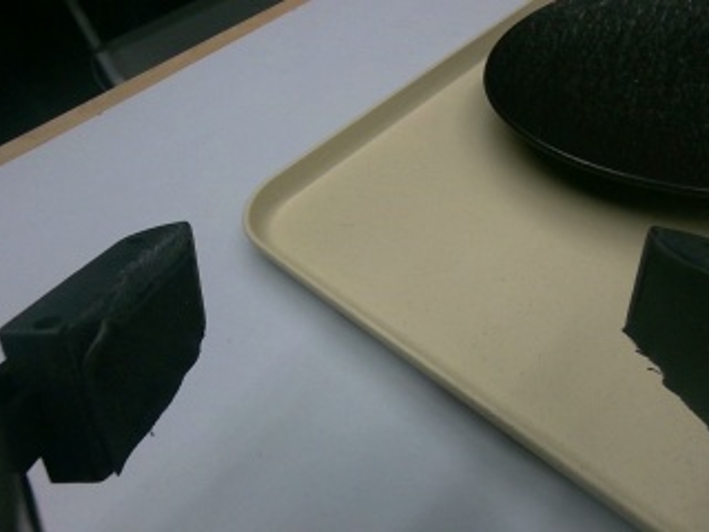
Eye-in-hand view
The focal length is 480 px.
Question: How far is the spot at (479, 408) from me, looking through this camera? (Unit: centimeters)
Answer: 14.2 cm

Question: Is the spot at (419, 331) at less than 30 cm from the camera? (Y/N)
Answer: Y

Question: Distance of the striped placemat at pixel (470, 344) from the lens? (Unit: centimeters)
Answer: not found

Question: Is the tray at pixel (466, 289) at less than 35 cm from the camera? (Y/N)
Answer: Y

